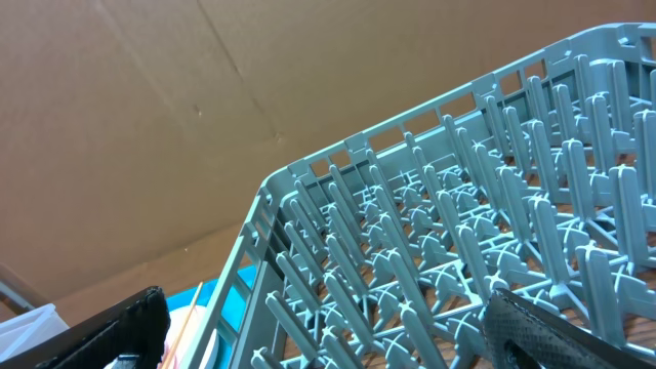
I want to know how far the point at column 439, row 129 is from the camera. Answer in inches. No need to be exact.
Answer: ~18 inches
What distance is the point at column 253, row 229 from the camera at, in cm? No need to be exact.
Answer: ~40 centimetres
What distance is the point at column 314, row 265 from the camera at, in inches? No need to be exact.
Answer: ~15 inches
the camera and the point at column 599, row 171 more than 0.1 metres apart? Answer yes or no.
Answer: yes
